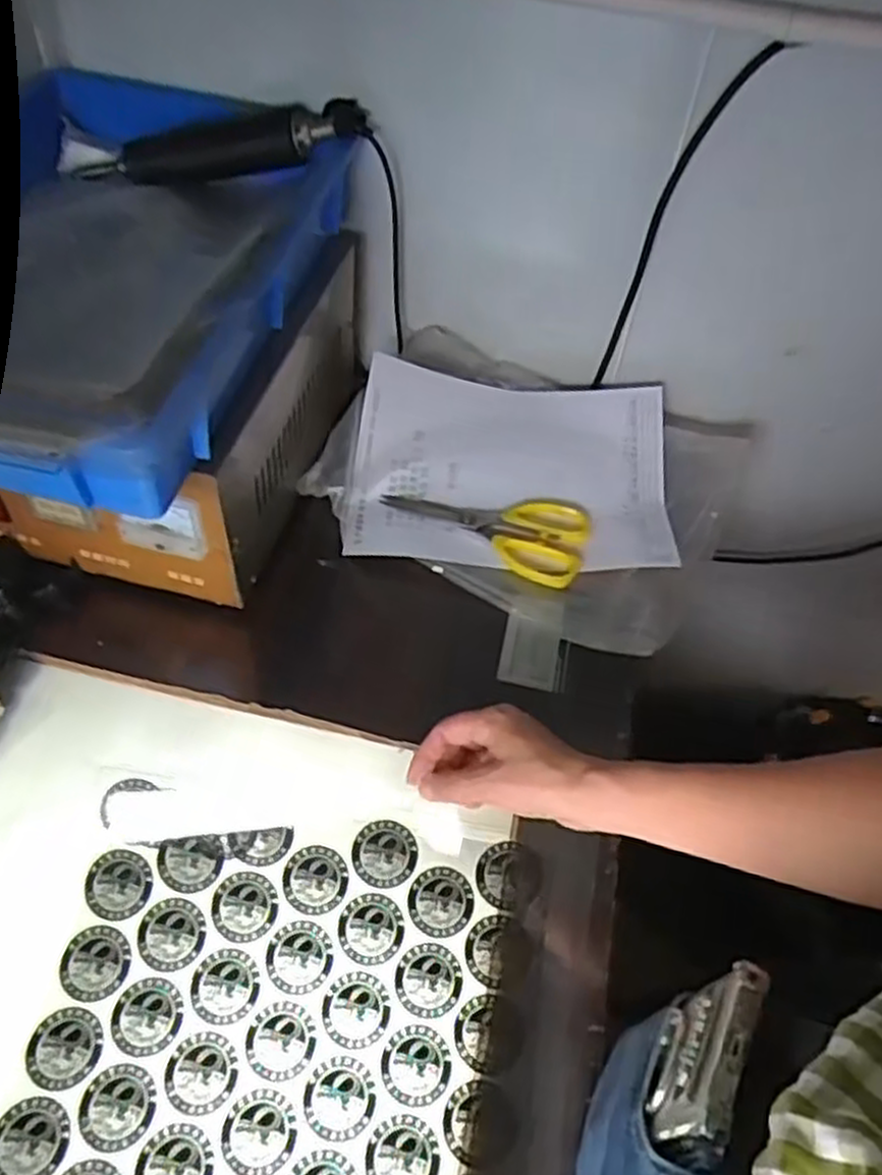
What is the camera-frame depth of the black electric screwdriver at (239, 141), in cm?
64.6
